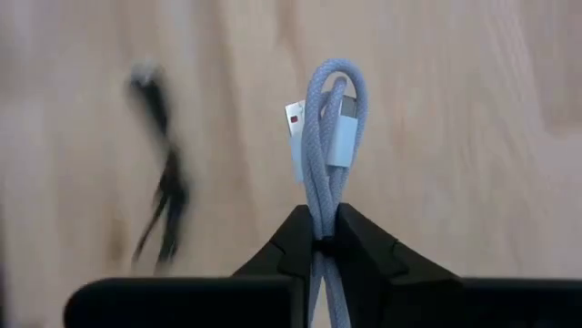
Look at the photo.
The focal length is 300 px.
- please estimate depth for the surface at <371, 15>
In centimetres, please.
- Around 18 cm.
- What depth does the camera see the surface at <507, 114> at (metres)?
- Around 0.17 m.
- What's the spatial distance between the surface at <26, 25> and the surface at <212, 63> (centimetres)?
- Around 15 cm.
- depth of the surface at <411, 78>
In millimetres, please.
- Around 179 mm.
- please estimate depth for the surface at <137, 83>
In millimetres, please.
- Around 199 mm.
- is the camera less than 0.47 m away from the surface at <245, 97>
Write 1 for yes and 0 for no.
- 1
